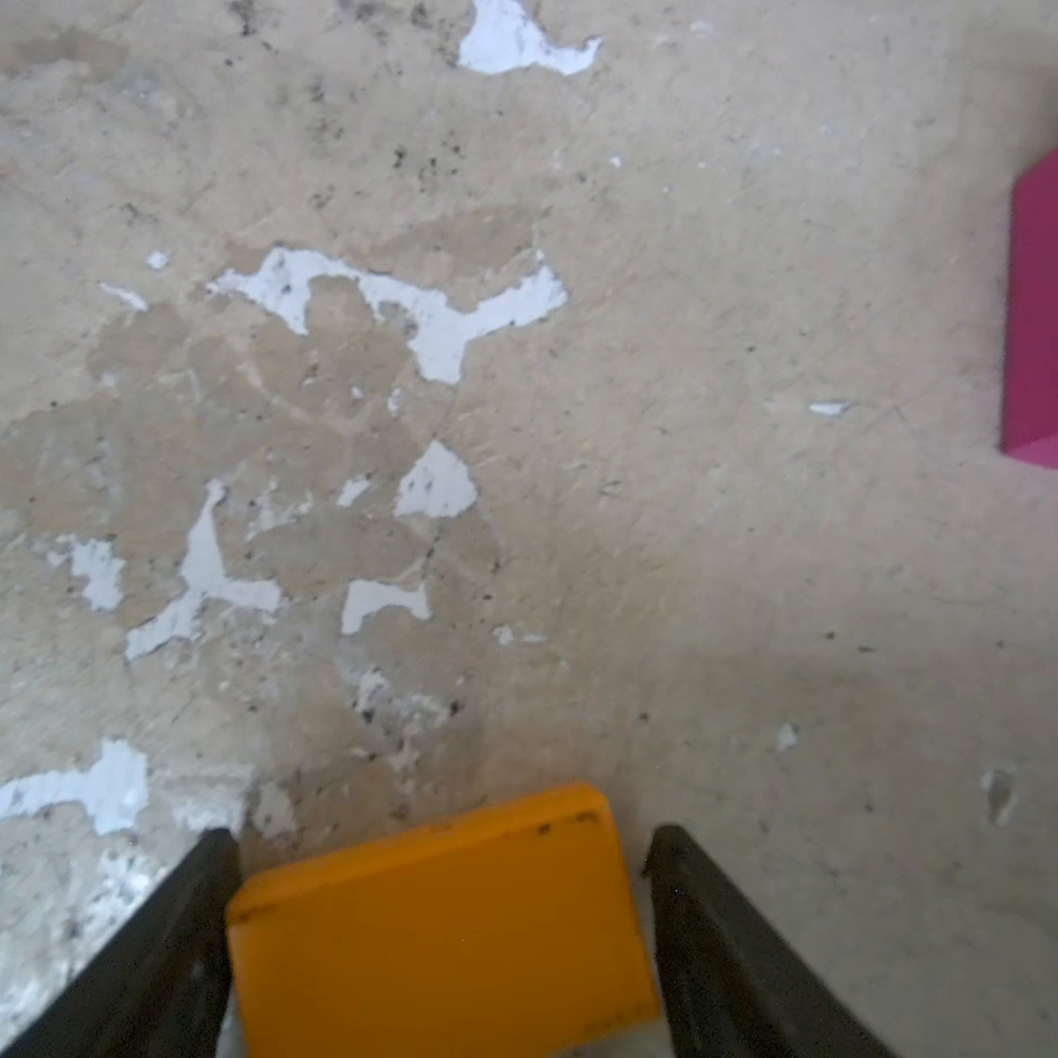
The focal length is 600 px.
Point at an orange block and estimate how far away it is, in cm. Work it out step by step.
Position in the image: (453, 938)
Endpoints: (239, 1007), (632, 900)
Size in the image = √((632 - 239)² + (1007 - 900)²) = 407 px
Actual size ≈ 5.6 cm
Depth = focal length · actual size / size in the image = 600 · 5.6 / 407 = 8.3 cm
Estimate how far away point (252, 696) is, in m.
0.104
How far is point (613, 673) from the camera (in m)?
0.106
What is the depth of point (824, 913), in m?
0.099
